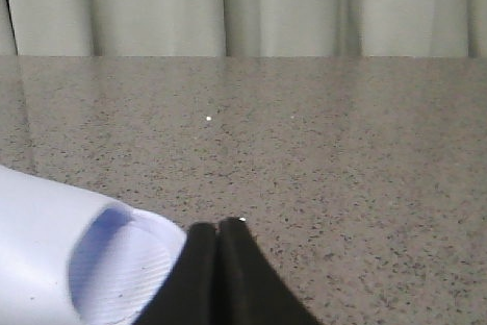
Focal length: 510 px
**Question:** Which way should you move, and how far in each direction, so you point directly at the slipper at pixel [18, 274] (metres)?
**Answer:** left 0.077, then down 0.054

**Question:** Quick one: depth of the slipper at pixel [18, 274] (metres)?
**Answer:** 0.198

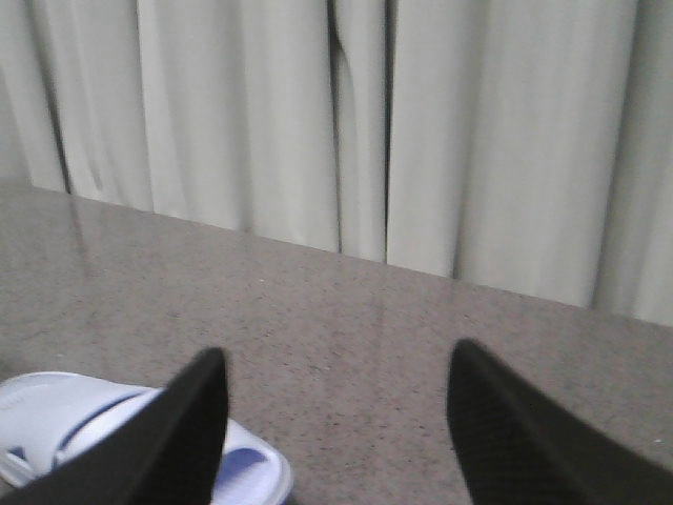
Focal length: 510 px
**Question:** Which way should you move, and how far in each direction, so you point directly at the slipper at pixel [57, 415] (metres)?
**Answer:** left 0.176, then down 0.145

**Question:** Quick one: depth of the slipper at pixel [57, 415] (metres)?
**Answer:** 0.326

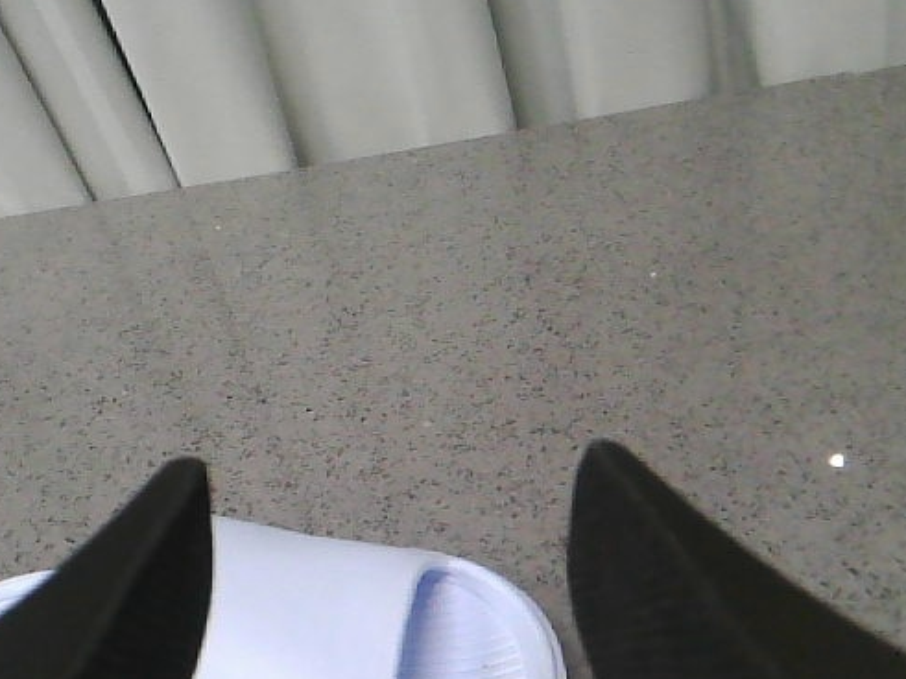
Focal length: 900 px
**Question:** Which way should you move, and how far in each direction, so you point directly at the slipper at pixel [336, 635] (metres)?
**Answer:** left 0.017, then down 0.138

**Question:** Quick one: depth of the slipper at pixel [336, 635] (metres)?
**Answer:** 0.287

